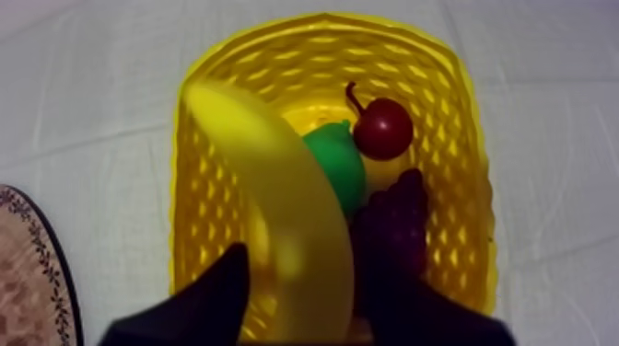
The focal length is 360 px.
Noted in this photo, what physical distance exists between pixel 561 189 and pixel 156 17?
44.6 centimetres

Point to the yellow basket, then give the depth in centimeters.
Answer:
[443,111], 23.3 centimeters

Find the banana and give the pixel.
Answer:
(276, 202)

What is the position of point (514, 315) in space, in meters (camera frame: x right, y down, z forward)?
(0.168, 0.121, 0.259)

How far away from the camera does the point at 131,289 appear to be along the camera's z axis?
0.895 ft

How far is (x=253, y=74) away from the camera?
0.242 m

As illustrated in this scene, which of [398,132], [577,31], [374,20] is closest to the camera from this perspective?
[374,20]

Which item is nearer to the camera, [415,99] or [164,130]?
[415,99]

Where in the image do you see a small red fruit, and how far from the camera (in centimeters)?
[382,128], 25.6 centimeters

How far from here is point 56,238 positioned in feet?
0.928

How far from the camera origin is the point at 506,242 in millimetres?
273

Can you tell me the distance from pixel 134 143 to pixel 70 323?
0.186 meters

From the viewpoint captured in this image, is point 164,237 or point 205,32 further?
point 205,32

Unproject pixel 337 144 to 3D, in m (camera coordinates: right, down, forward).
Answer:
(0.012, -0.021, 0.240)

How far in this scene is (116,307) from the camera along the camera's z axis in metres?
0.270

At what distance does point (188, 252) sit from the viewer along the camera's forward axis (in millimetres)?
186

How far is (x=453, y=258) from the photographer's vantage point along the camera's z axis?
0.708ft

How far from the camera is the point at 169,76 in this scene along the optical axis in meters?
0.315

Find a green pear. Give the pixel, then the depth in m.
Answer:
(336, 161), 0.233 m

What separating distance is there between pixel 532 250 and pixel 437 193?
0.120 meters
